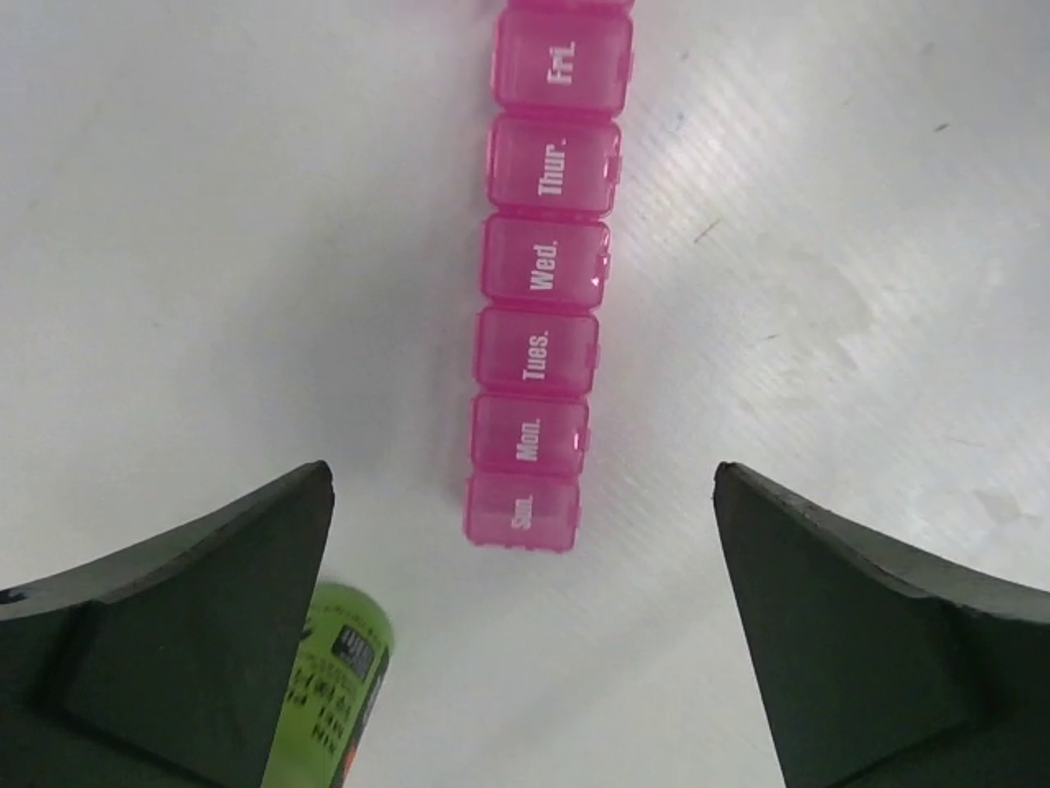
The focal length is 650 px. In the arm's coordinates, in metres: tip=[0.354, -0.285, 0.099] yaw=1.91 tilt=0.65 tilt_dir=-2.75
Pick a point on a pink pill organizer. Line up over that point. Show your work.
Pink pill organizer: at (563, 50)
Spot straight below the gripper: (532, 408)
Offset right in the picture: about 0.009 m
Offset up in the picture: about 0.106 m
Picture right, in the arm's axes = (cos(yaw), sin(yaw)) = (cos(1.91), sin(1.91)) = (-0.333, 0.943)
Picture up, in the arm's axes = (-sin(yaw), cos(yaw)) = (-0.943, -0.333)
Move = offset right * picture right + offset up * picture up = 0.009 * (-0.333, 0.943) + 0.106 * (-0.943, -0.333) = (-0.103, -0.027) m
New position = tip + move = (0.354, -0.285) + (-0.103, -0.027) = (0.251, -0.312) m
Length of the move = sqrt((-0.103)^2 + (-0.027)^2) = 0.106 m
Lined up already (within 0.02 m)? 0.106 >= 0.02, so no
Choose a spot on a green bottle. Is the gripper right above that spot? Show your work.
Green bottle: at (348, 636)
Spot straight below the gripper: (532, 408)
Offset right in the picture: about -0.068 m
Offset up in the picture: about -0.087 m
Picture right, in the arm's axes = (cos(yaw), sin(yaw)) = (cos(1.91), sin(1.91)) = (-0.333, 0.943)
Picture up, in the arm's axes = (-sin(yaw), cos(yaw)) = (-0.943, -0.333)
Move = offset right * picture right + offset up * picture up = -0.068 * (-0.333, 0.943) + (-0.087) * (-0.943, -0.333) = (0.105, -0.035) m
New position = tip + move = (0.354, -0.285) + (0.105, -0.035) = (0.459, -0.320) m
Length of the move = sqrt(0.105^2 + (-0.035)^2) = 0.111 m
Lined up (within 0.02 m)? 0.111 >= 0.02, so no
